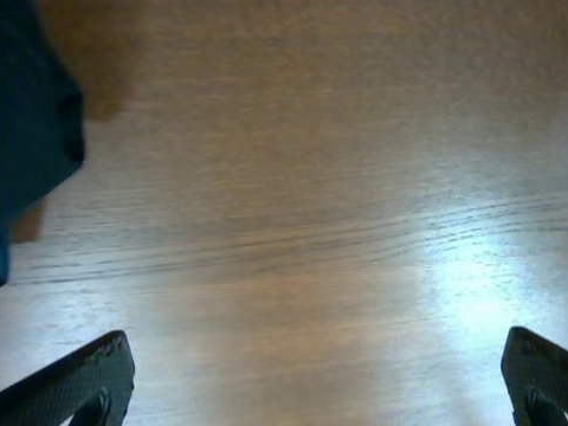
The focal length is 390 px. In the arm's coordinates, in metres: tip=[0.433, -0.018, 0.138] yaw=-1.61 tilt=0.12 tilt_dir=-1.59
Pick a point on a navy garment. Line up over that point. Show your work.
Navy garment: at (10, 92)
Spot straight below the gripper: (289, 160)
Offset right in the image ≈ -0.121 m
Offset up in the image ≈ 0.045 m
Image right, in the arm's axes = (cos(yaw), sin(yaw)) = (cos(-1.61), sin(-1.61)) = (-0.039, -0.999)
Image up, in the arm's axes = (-sin(yaw), cos(yaw)) = (0.999, -0.039)
Move = offset right × image right + offset up × image up = -0.121 × (-0.039, -0.999) + 0.045 × (0.999, -0.039) = (0.050, 0.119) m
Target = tip + move = (0.433, -0.018) + (0.050, 0.119) = (0.483, 0.101) m
Distance to move = √(0.050² + 0.119²) = 0.129 m
Lined up to begin with (within 0.02 m)? 0.129 ≥ 0.02, so no
